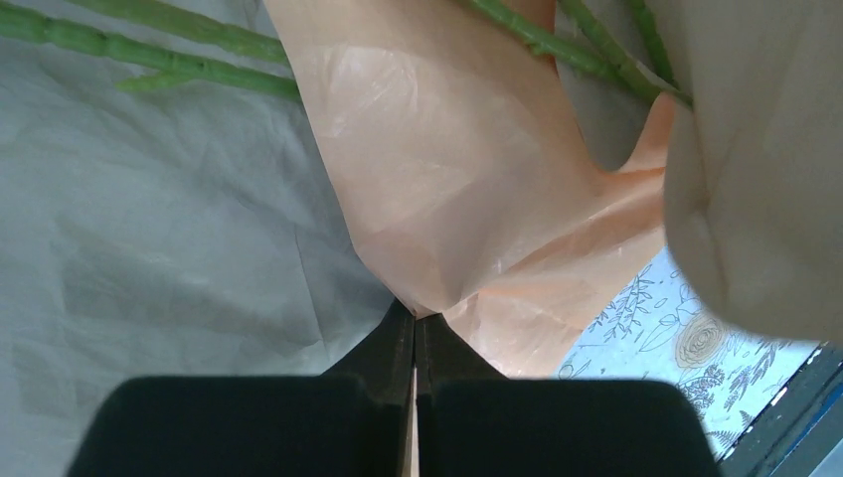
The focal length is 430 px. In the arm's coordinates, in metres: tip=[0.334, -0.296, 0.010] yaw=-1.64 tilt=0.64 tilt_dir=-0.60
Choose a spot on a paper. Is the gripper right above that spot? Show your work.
Paper: pixel (183, 270)
Spot straight below the gripper: (413, 292)
Offset right in the picture ≈ -0.071 m
Offset up in the picture ≈ 0.018 m
Picture right, in the arm's axes = (cos(yaw), sin(yaw)) = (cos(-1.64), sin(-1.64)) = (-0.069, -0.998)
Picture up, in the arm's axes = (-sin(yaw), cos(yaw)) = (0.998, -0.069)
Move = offset right × picture right + offset up × picture up = -0.071 × (-0.069, -0.998) + 0.018 × (0.998, -0.069) = (0.023, 0.070) m
Goal = tip + move = (0.334, -0.296) + (0.023, 0.070) = (0.357, -0.226) m
Length of the move = √(0.023² + 0.070²) = 0.074 m
Lined up (within 0.02 m)? 0.074 ≥ 0.02, so no
